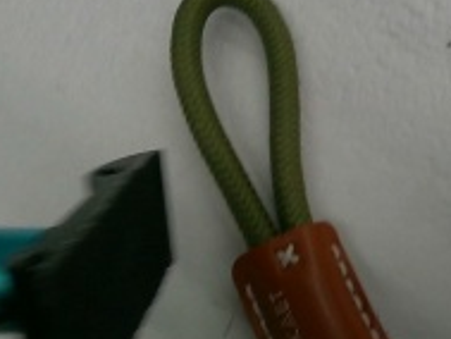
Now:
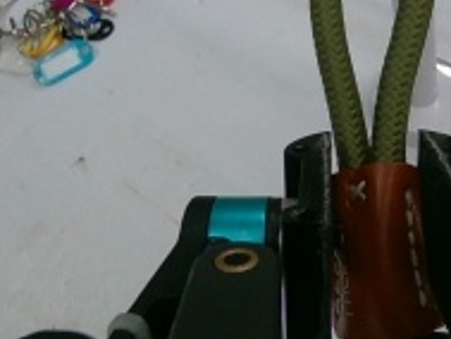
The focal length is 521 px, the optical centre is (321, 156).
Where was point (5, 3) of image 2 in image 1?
out of view
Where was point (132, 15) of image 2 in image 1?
out of view
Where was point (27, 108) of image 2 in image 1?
out of view
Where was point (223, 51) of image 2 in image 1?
out of view
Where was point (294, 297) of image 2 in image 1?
on the gripper
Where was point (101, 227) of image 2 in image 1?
out of view
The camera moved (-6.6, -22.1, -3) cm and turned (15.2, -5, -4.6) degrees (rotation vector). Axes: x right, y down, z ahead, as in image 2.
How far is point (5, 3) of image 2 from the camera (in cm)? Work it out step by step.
In image 1: out of view, so can't triangulate
Estimated depth ≈ 46.0 cm
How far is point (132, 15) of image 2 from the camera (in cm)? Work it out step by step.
In image 1: out of view, so can't triangulate
Estimated depth ≈ 42.1 cm
